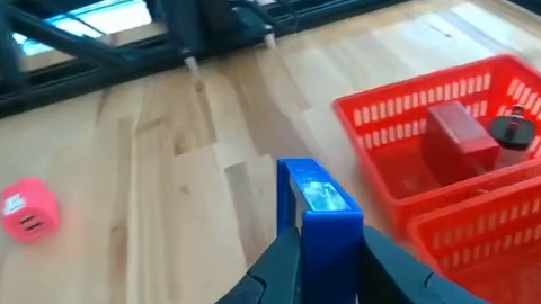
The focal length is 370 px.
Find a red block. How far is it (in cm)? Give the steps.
Position in the image: (27, 200)
Edge pixels: (17, 182), (38, 238)
Apparent size = sqrt((38 - 17)**2 + (238 - 182)**2) = 60 px
Physical size ~ 5.1 cm
Depth = focal length * physical size / apparent size = 370 * 5.1 / 60 = 31.4 cm
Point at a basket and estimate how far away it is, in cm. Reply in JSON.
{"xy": [496, 82], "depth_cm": 30.2}
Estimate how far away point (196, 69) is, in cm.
47.2
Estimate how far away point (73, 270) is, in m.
0.282
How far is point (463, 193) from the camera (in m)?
0.214
